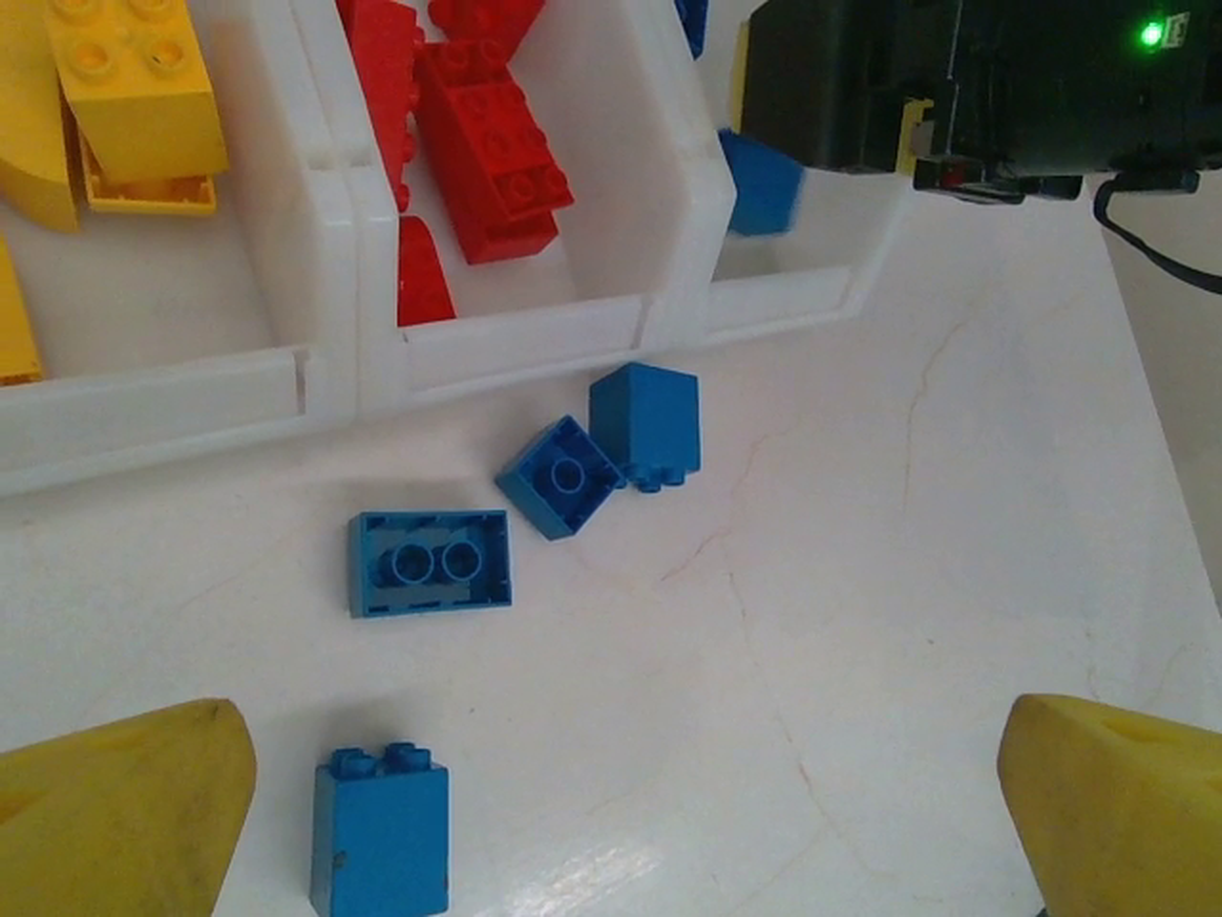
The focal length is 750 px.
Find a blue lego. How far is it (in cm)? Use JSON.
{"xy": [379, 807], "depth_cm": 20.5}
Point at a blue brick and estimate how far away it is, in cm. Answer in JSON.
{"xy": [562, 478], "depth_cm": 27.4}
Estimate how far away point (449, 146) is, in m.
0.26
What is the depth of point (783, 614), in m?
0.33
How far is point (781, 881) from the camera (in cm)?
30.6
